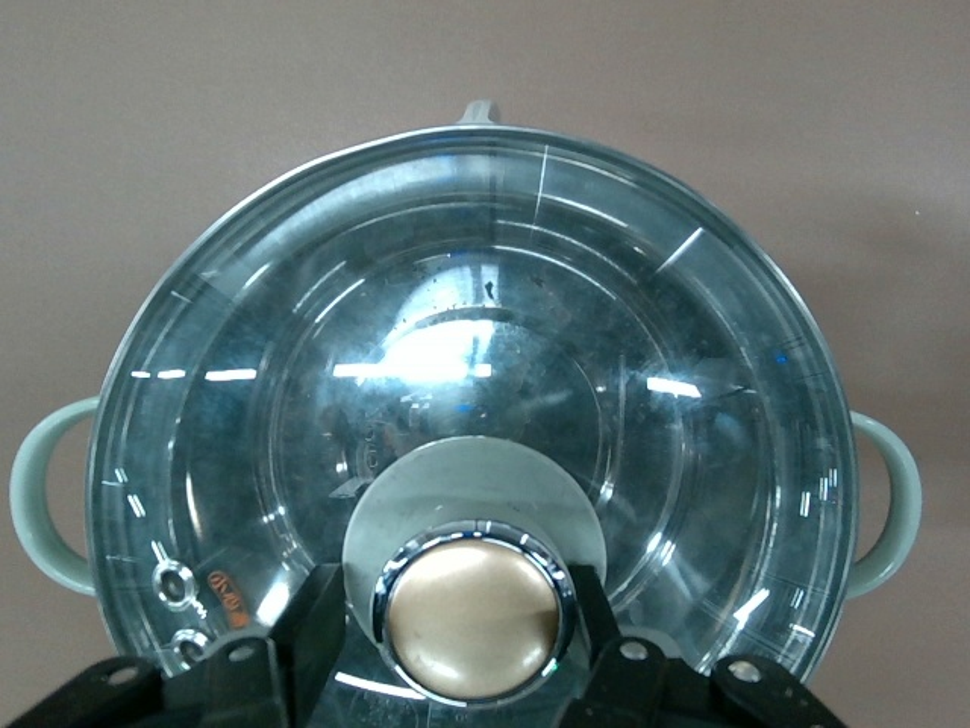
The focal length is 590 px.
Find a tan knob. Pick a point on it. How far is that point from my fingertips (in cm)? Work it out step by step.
Where the fingertips would meet: pixel (452, 592), depth ≈ 16.4 cm
Tan knob: pixel (466, 613), depth ≈ 13.1 cm
Forward = object depth - fingertip depth = 13.1 - 16.4 = -3.3 cm
Right of the fingertips ≈ 0.5 cm
Down from the fingertips ≈ -0.8 cm
Distance = √(forward² + right² + down²) = √((-3.3)² + 0.5² + (-0.8)²) = 3.4 cm
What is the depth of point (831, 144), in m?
0.307
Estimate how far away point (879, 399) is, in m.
0.322
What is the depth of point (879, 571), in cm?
20.5
